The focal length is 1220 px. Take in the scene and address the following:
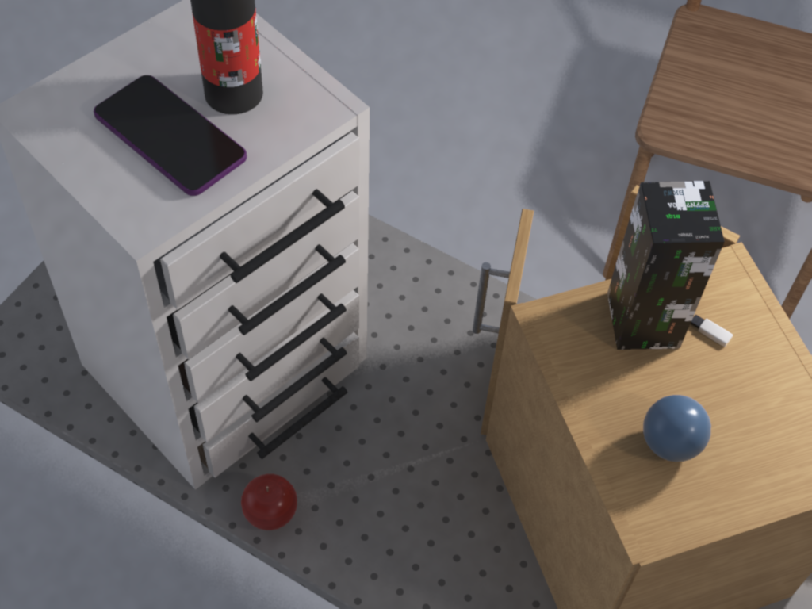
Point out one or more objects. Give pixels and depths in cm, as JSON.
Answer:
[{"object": "ball", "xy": [676, 428], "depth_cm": 118.6}, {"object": "box", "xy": [664, 264], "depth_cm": 117.7}]

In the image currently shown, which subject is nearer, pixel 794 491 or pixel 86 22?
pixel 794 491

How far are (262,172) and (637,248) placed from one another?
378 mm

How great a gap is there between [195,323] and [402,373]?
451 millimetres

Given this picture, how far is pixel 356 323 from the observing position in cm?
153.5

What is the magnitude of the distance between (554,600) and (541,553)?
0.193 ft

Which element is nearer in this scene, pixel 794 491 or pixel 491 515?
pixel 794 491

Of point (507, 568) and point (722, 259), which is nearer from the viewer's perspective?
point (722, 259)

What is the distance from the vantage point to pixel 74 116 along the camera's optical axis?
1.228m

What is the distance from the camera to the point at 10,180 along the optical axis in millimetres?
2797

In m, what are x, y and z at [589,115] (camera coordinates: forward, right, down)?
(2.969, 0.447, -0.461)

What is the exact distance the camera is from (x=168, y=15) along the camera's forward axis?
131.4 centimetres

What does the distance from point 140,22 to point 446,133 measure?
2.780 ft

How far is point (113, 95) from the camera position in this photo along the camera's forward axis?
1.235m

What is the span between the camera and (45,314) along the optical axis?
1681 millimetres

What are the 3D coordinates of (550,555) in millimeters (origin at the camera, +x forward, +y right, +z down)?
(1441, 171, 297)

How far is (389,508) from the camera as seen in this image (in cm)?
153.7

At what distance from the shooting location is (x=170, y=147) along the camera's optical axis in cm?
119.9
